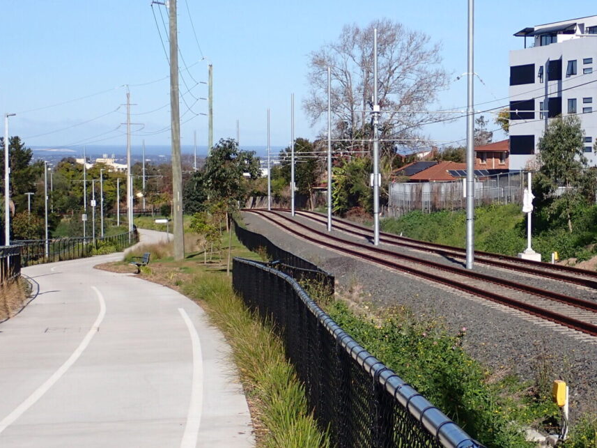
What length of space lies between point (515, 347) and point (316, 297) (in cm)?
339

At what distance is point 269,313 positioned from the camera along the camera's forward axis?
40.9ft

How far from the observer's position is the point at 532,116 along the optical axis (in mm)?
71457

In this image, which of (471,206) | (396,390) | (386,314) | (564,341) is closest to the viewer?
(396,390)

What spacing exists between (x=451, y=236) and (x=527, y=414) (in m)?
36.0

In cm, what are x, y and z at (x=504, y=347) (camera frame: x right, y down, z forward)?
(323, 193, 1317)

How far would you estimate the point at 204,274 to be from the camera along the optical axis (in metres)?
27.3

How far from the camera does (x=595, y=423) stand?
27.7 ft

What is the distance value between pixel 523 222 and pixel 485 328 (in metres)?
24.6

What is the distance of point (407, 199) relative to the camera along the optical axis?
195ft

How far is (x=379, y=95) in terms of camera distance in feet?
251

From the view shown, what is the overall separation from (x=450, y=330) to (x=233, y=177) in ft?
71.3

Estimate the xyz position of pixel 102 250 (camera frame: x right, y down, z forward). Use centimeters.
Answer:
(-1486, 200, 6311)

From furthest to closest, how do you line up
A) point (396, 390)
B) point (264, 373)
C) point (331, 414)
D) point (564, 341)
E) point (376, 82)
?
point (376, 82), point (564, 341), point (264, 373), point (331, 414), point (396, 390)

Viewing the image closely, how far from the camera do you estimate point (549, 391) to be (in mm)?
10246

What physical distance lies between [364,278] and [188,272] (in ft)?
29.6

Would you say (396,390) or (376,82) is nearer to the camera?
(396,390)

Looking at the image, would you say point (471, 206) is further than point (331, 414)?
Yes

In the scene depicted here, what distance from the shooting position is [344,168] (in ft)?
250

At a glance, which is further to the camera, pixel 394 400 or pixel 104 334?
pixel 104 334

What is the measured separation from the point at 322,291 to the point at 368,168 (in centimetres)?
5788

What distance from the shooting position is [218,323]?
51.3 feet

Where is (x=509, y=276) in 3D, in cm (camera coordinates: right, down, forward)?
(636, 158, 2536)
